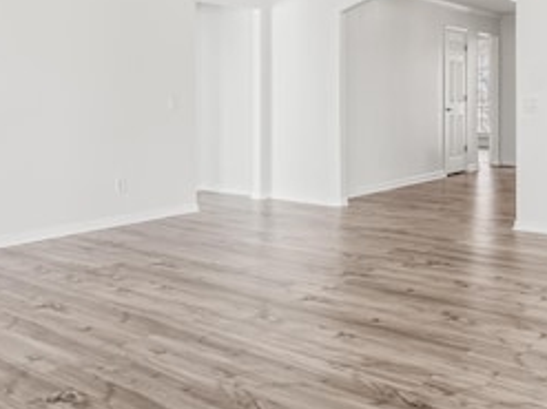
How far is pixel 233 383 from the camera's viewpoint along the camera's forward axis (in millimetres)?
2887

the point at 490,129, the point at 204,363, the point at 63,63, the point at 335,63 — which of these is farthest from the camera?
the point at 490,129

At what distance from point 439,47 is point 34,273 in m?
6.28

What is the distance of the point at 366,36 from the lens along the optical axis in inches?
301

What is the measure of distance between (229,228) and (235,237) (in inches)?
14.6

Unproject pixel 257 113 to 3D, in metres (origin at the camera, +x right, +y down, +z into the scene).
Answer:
(-0.16, -1.00, 7.51)

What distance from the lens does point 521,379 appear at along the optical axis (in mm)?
2828

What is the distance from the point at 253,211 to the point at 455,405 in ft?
14.3

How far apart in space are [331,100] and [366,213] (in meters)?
1.23

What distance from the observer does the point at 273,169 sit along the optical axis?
24.9 feet

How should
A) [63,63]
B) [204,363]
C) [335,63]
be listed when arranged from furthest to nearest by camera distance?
[335,63], [63,63], [204,363]

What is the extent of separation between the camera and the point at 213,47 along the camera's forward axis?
26.7ft

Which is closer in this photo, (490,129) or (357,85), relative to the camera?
(357,85)

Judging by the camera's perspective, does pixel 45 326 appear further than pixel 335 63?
No

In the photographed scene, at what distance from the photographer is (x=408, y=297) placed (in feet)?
13.0

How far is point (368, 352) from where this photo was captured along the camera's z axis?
10.4ft

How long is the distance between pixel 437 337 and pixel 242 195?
475 centimetres

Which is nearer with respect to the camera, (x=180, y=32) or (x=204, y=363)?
(x=204, y=363)

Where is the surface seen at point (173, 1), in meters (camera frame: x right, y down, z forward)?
(-0.92, -1.90, 6.35)

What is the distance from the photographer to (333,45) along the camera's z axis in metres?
6.89

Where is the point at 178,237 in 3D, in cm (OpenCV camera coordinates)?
(-73, 23, 565)

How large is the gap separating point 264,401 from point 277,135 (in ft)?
16.4

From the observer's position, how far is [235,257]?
16.3 feet
